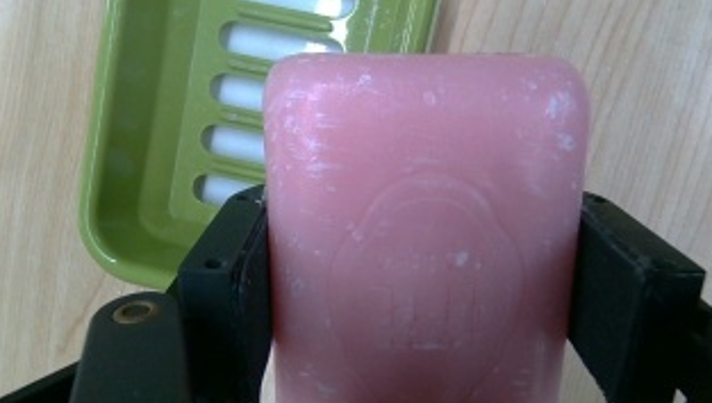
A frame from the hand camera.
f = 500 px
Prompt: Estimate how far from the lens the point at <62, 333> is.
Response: Approx. 195 millimetres.

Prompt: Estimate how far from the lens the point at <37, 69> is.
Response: Approx. 186 millimetres.

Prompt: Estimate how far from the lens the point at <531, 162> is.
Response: Approx. 66 millimetres.

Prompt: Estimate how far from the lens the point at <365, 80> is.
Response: Approx. 65 millimetres.

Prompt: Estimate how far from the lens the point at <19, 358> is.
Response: Approx. 199 millimetres.

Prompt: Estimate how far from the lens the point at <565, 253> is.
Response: Approx. 71 millimetres.

